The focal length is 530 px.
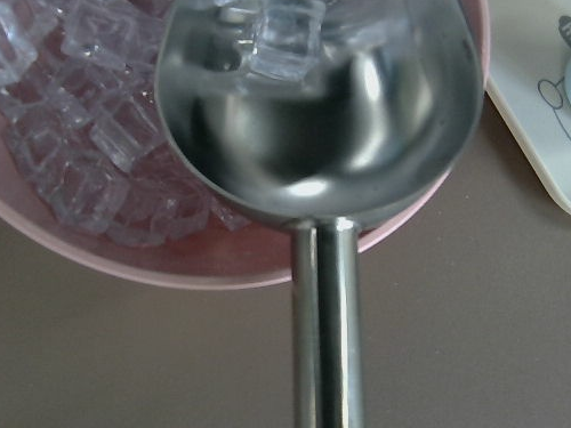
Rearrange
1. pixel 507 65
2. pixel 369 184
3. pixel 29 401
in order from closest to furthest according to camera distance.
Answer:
pixel 369 184, pixel 29 401, pixel 507 65

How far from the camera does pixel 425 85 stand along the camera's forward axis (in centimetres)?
13.1

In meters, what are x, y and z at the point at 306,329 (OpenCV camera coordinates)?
(0.004, 0.023, 0.107)

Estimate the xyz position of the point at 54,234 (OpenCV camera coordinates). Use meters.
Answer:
(-0.080, 0.007, 0.183)

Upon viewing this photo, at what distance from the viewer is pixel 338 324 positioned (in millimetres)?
105

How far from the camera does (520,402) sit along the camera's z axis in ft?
0.877

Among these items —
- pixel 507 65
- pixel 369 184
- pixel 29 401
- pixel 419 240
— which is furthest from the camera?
pixel 507 65

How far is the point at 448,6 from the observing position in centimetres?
13.7

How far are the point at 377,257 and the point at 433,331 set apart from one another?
4.6cm

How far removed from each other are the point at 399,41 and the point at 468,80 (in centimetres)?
2.1

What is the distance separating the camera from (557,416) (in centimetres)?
26.9

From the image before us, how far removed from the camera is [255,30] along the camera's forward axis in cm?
14.2

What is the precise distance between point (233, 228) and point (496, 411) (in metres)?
0.159

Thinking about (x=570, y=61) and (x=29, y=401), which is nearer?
(x=29, y=401)

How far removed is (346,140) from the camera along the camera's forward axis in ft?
0.423

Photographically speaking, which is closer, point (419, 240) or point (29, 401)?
point (29, 401)

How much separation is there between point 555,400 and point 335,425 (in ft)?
0.716

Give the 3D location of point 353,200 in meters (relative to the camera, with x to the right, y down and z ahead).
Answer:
(0.016, -0.003, 0.121)

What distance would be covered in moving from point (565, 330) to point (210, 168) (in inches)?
9.20

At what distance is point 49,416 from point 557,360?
24.5 cm

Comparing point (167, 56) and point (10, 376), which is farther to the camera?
point (10, 376)

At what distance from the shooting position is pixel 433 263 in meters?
0.272

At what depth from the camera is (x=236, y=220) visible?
0.752ft
